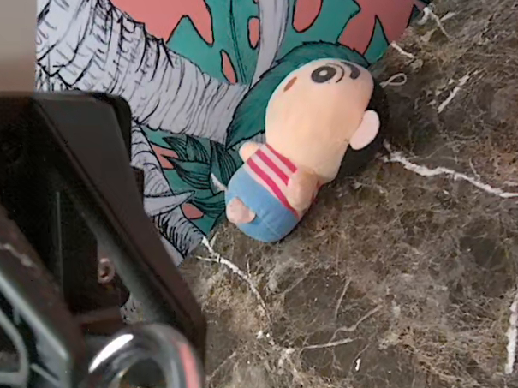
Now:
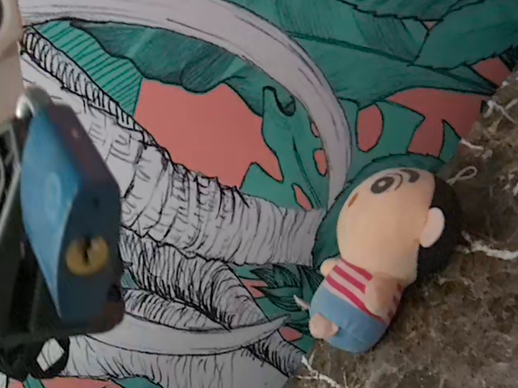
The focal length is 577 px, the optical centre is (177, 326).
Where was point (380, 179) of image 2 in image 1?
[321, 67]
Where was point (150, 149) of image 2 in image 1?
out of view
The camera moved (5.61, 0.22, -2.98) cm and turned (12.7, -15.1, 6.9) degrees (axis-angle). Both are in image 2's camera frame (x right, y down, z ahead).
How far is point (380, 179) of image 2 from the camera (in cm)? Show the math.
In image 1: (321, 67)
Lens distortion: small, but non-square pixels can throw off triangulation
Depth ≈ 53.4 cm
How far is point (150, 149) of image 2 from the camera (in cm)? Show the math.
In image 1: out of view, so can't triangulate
Depth ≈ 65.2 cm
